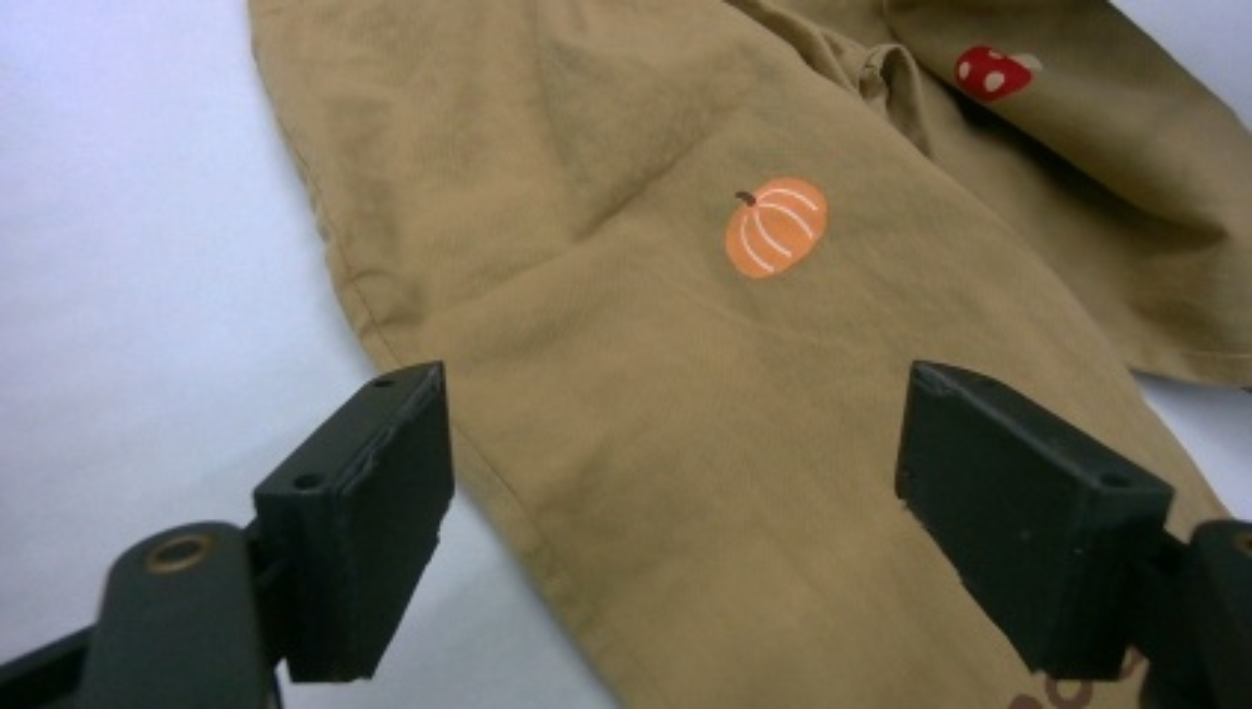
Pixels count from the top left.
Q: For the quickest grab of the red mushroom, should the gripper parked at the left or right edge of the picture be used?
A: Right.
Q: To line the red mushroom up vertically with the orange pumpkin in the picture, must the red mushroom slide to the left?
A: Yes.
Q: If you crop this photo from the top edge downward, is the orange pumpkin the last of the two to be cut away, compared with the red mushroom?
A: Yes.
